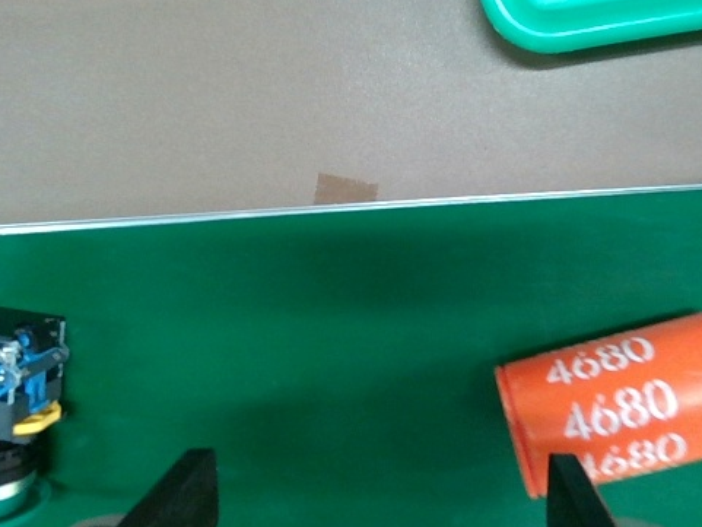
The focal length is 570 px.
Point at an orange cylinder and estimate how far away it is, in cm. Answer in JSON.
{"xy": [638, 405], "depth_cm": 17.8}
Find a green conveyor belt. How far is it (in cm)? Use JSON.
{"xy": [334, 349], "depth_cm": 21.0}
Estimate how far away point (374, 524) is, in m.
0.222
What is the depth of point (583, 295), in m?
0.203
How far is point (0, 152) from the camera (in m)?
0.274
